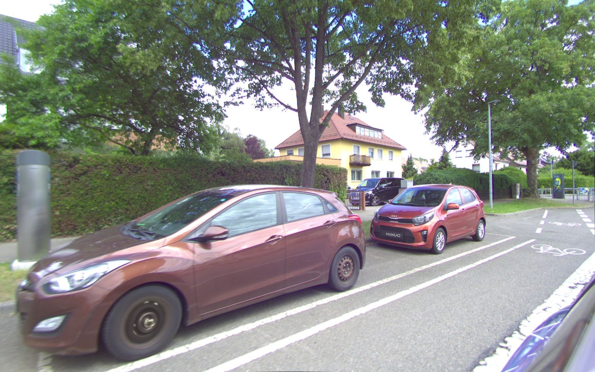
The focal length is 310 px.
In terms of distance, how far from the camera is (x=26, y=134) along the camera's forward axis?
7.16 m

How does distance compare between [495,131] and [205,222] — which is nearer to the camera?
[205,222]

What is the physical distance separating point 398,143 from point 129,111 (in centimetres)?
3980

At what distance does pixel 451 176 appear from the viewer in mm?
21175

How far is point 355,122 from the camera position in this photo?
4324 cm

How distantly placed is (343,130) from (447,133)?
1327cm

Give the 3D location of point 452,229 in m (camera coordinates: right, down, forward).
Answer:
(3.66, 1.04, 7.07)

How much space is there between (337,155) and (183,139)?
25046mm

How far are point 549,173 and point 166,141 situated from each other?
238 ft

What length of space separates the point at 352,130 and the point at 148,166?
3242 cm

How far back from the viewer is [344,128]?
37851 mm

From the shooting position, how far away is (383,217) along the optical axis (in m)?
7.19

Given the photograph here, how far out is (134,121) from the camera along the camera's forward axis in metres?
10.1

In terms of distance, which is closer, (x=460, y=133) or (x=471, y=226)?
(x=471, y=226)

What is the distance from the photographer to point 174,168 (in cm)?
905

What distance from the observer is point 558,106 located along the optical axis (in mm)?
17673

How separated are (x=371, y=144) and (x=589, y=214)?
25.3m

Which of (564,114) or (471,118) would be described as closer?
(564,114)

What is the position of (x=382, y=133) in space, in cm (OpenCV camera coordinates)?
(1319, -698, 4555)

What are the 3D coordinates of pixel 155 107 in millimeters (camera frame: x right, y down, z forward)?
(-5042, -2623, 11216)

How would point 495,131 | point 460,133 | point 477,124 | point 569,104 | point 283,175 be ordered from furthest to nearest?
point 460,133, point 477,124, point 495,131, point 569,104, point 283,175

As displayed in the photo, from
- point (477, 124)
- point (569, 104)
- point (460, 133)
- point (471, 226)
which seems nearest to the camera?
point (471, 226)

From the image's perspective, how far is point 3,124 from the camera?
708 cm
